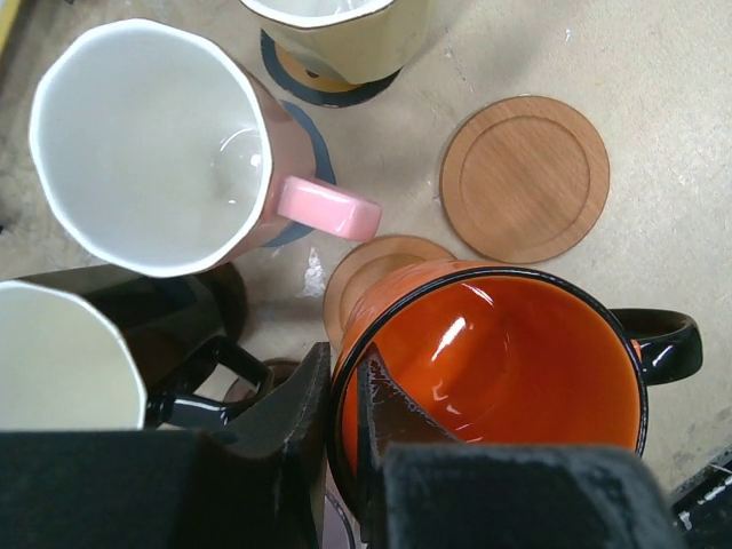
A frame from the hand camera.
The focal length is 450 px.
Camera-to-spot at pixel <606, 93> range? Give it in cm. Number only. 23.5
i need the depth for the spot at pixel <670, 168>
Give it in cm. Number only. 23.8
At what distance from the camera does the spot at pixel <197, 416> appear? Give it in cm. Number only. 16.9
